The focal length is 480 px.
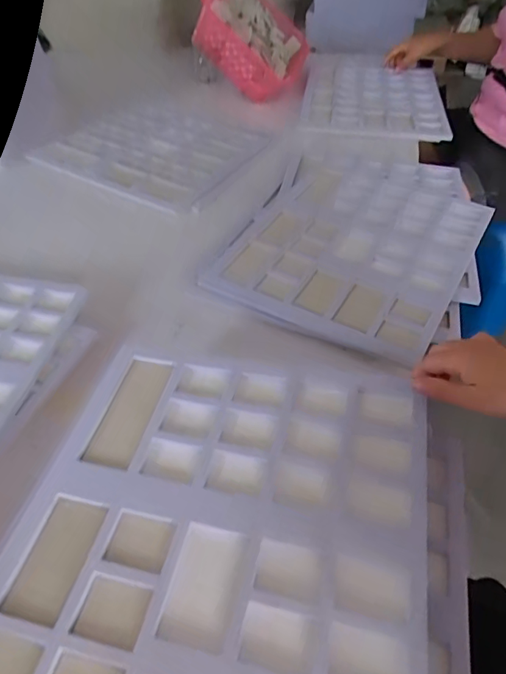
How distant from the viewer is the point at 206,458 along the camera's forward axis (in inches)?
18.33

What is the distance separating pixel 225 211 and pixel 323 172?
212 millimetres

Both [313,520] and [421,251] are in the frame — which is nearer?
[313,520]

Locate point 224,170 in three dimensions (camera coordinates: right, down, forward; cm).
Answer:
(-5.8, -34.0, 98.5)

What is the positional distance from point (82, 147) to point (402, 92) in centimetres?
79.2

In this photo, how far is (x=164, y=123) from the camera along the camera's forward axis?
3.720 feet

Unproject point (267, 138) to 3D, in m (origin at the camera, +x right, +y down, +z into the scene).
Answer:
(0.033, -0.439, 1.061)

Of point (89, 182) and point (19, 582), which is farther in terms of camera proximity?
point (89, 182)

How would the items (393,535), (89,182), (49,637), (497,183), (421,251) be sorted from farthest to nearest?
1. (497,183)
2. (89,182)
3. (421,251)
4. (393,535)
5. (49,637)

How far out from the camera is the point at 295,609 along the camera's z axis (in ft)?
1.224

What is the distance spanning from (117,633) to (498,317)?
1471 mm

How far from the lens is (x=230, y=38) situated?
3.785ft

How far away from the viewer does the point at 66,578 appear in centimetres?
39.7

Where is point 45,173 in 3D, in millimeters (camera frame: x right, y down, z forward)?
(-435, -343, 1007)

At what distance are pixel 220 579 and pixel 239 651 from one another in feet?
0.168

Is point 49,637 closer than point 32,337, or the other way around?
point 49,637

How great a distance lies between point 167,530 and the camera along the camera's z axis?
421 millimetres

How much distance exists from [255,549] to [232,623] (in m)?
0.057

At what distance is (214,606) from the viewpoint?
37.4 cm

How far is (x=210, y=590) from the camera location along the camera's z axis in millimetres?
383

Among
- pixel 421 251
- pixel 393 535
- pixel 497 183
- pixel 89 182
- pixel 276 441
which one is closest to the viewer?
pixel 393 535

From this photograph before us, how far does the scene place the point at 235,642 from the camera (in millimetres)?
359

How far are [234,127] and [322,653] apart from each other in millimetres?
1053
